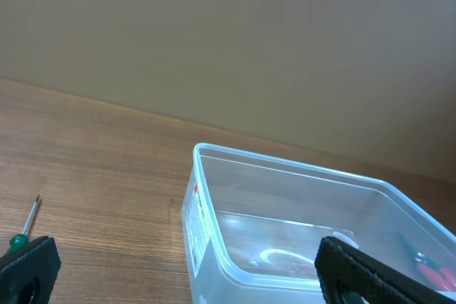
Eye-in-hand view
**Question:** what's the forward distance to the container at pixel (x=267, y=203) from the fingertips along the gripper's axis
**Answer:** around 0.249 metres

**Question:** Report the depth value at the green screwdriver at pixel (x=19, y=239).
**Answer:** around 0.255 metres

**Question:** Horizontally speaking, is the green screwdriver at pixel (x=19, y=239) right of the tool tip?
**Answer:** no

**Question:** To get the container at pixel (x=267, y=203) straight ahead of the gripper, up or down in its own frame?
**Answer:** down

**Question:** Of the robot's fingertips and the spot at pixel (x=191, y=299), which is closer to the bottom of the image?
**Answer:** the spot at pixel (x=191, y=299)

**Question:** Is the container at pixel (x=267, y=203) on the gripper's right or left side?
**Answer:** right

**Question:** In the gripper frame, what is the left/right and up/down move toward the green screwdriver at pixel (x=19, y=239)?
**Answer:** left by 0.160 metres, down by 0.113 metres

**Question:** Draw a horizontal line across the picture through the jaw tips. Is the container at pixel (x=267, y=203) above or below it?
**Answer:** above

